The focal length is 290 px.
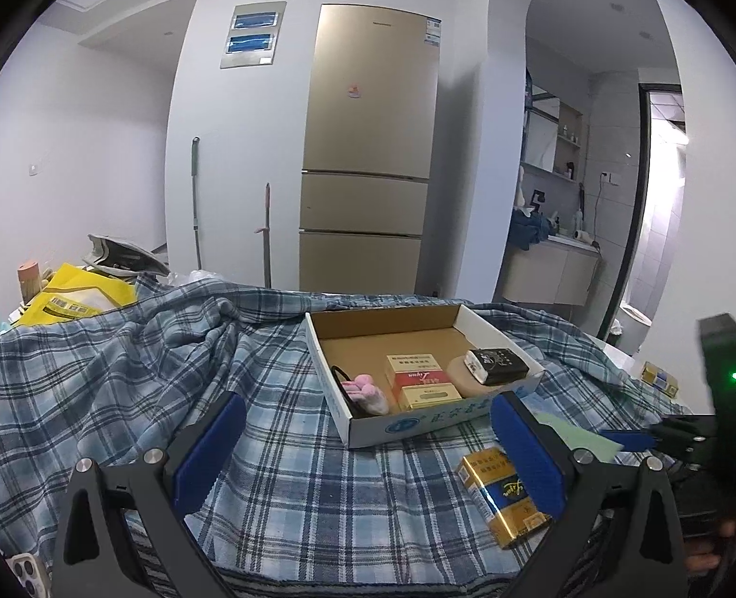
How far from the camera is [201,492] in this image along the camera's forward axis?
0.203 feet

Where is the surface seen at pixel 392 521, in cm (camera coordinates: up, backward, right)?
(-15.7, -16.4, 1.7)

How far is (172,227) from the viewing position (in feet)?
4.91

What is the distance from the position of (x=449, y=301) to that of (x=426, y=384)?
0.30m

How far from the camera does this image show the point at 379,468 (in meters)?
0.20

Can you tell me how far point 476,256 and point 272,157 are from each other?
4.001 ft

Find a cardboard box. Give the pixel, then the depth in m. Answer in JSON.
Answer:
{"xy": [417, 420], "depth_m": 0.231}

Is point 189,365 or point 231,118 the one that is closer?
point 189,365

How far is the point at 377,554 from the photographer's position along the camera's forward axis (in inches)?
5.42

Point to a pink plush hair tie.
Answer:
(365, 392)

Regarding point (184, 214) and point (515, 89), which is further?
point (184, 214)

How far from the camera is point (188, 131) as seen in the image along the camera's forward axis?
1.29 m

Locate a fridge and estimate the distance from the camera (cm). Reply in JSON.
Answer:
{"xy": [370, 153], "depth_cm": 107.2}

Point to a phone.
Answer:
(28, 578)

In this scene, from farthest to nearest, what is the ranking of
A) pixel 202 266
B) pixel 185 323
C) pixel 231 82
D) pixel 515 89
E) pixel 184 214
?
1. pixel 202 266
2. pixel 184 214
3. pixel 231 82
4. pixel 515 89
5. pixel 185 323

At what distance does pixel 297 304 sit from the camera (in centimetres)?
42.2

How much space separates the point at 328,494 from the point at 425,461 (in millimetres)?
87

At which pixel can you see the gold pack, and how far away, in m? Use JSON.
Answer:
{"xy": [506, 492], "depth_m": 0.167}

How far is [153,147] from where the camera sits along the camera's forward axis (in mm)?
2297

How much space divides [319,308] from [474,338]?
0.773 feet

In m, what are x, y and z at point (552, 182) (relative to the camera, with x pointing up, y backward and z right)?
(0.831, -1.659, 1.299)

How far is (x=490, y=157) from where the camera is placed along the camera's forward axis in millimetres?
1187
